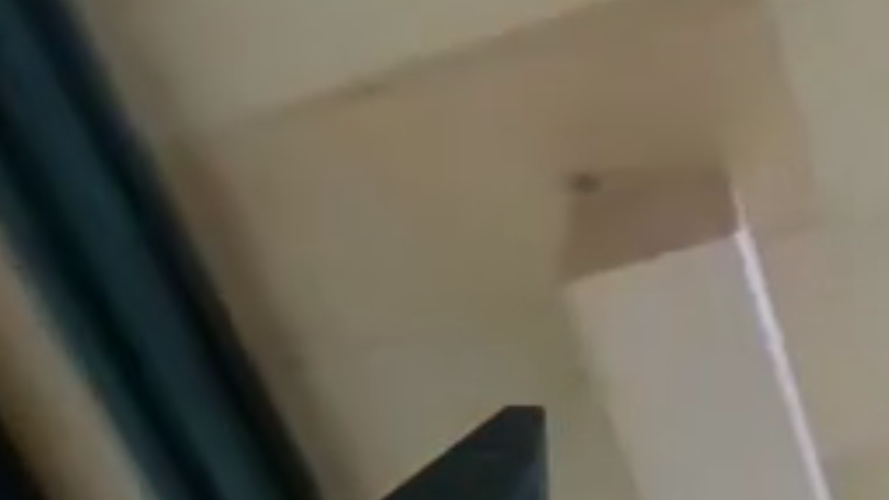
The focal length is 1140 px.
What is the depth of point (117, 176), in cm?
19.5
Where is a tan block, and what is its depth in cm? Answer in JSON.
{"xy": [701, 400], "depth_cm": 18.8}
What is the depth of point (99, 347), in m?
0.20
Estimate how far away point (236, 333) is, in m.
0.22
